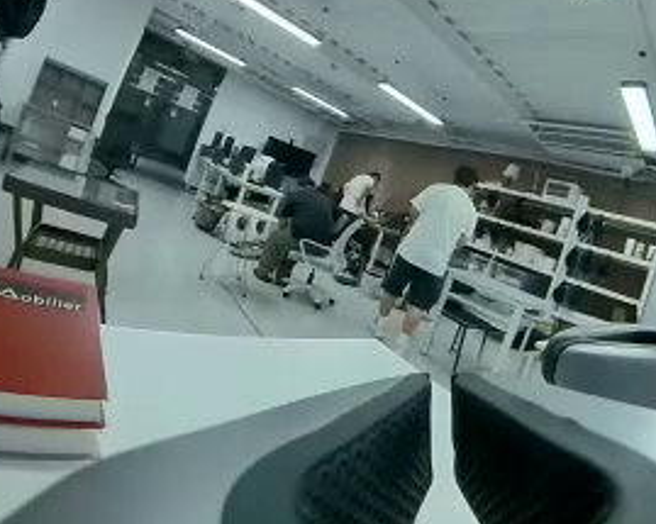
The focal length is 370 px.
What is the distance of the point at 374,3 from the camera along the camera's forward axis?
2.96 metres

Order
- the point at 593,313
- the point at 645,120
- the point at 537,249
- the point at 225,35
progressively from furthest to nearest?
the point at 225,35 > the point at 537,249 > the point at 593,313 > the point at 645,120

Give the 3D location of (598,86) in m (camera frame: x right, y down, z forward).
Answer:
(2.499, -1.632, 2.571)

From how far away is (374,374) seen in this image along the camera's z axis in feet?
2.43

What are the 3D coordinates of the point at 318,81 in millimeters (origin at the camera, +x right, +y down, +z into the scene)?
(-222, -2455, 4757)

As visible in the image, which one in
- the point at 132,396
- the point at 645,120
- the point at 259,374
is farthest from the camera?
the point at 645,120

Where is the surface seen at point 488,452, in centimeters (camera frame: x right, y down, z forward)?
(3.8, 5.1, 8.5)

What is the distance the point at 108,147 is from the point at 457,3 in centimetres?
442.1

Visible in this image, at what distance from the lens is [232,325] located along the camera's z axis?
253.2 cm

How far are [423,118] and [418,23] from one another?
70.95 inches

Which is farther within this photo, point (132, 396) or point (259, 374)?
point (259, 374)

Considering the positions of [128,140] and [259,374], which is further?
[128,140]

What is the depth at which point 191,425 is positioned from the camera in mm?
453

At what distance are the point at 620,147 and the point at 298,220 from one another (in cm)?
358.7

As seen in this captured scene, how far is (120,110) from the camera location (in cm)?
438.9

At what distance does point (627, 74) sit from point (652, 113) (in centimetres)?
47.6

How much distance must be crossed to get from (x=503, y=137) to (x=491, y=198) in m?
0.82

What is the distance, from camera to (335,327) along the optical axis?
118.99 inches

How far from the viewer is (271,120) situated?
15.572 feet

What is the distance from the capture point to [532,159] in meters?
3.95

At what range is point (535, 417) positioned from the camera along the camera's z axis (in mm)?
71

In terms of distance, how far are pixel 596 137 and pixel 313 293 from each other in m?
3.55

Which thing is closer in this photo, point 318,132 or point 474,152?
point 474,152
